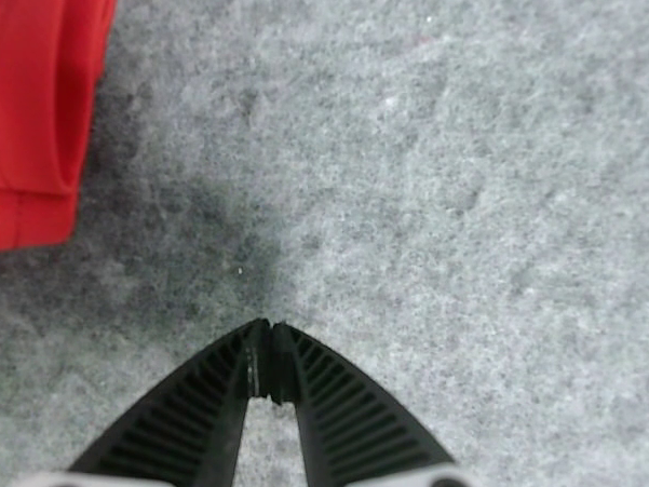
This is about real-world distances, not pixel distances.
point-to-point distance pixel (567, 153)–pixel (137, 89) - 117 millimetres.
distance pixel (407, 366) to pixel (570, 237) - 57 millimetres.
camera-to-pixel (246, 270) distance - 138 millimetres.
